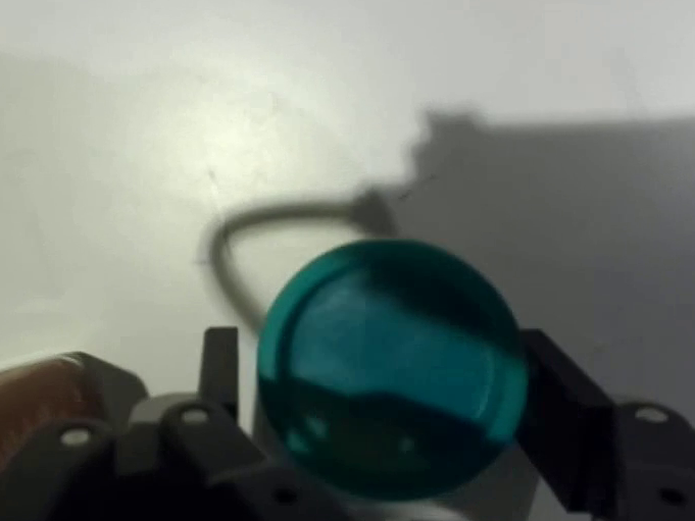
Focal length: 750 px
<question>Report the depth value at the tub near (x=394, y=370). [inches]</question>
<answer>Roughly 5.7 in.</answer>
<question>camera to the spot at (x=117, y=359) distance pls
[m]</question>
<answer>The spot at (x=117, y=359) sits about 0.204 m away.</answer>
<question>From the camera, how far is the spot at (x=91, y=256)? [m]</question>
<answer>That's 0.201 m.</answer>
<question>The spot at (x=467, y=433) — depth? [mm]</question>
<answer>About 145 mm from the camera.</answer>
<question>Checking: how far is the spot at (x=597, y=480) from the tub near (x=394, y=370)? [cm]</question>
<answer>Best guess: 3.9 cm.</answer>
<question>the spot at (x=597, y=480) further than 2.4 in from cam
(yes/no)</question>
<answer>Yes</answer>
